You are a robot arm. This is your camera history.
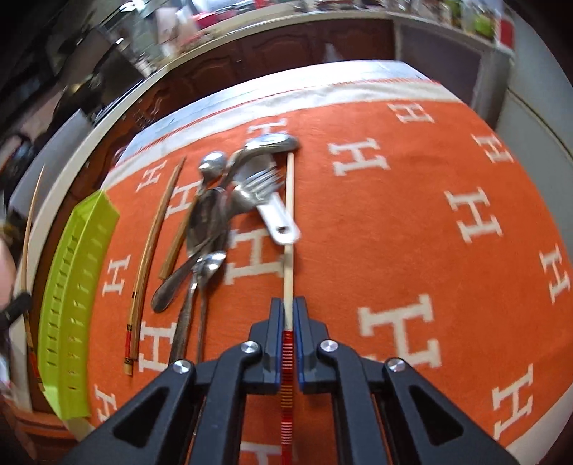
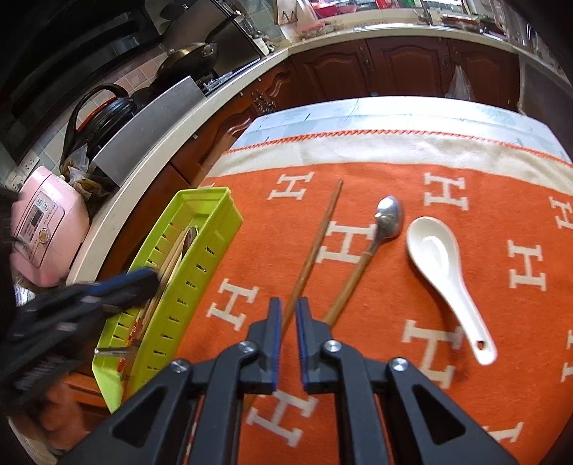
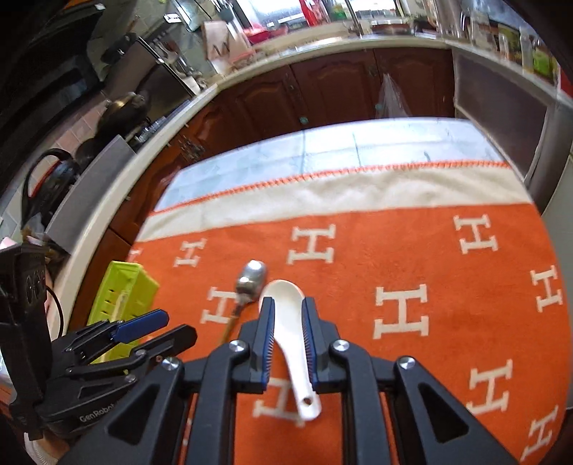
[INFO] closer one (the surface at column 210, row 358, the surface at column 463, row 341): The surface at column 210, row 358.
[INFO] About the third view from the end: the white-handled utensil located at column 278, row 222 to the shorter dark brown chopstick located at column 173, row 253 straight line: 4 in.
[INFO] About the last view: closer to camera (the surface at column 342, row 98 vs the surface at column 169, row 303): The surface at column 169, row 303.
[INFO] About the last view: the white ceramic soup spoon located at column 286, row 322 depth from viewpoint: 7 in.
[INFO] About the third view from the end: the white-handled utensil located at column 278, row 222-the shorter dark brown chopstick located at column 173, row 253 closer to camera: The white-handled utensil.
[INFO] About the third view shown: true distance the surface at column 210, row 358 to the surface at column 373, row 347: 5 in.
